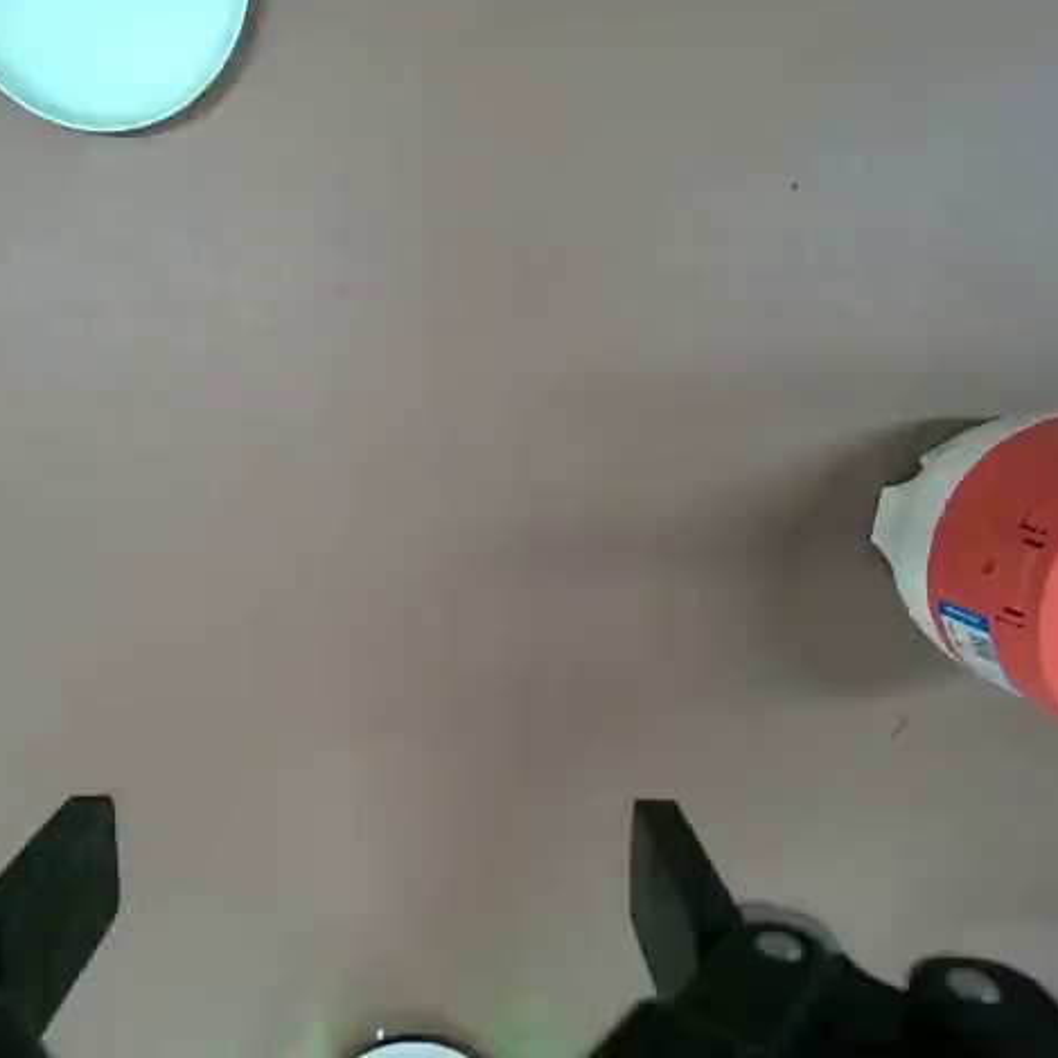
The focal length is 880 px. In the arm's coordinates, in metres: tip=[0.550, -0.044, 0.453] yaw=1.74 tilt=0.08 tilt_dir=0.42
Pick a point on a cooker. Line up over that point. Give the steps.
Cooker: at (1036, 569)
Going straight down, the gripper lands at: (411, 467)
Gap right in the image ≈ 0.325 m
Gap up in the image ≈ -0.033 m
Image right, in the arm's axes = (cos(yaw), sin(yaw)) = (cos(1.74), sin(1.74)) = (-0.168, 0.986)
Image up, in the arm's axes = (-sin(yaw), cos(yaw)) = (-0.986, -0.168)
Move = gap right * image right + gap up * image up = 0.325 * (-0.168, 0.986) + (-0.033) * (-0.986, -0.168) = (-0.022, 0.326) m
Target = tip + move = (0.550, -0.044) + (-0.022, 0.326) = (0.528, 0.282) m
Length of the move = sqrt((-0.022)^2 + 0.326^2) = 0.327 m
Lined up already (within 0.02 m)? 0.327 >= 0.02, so no
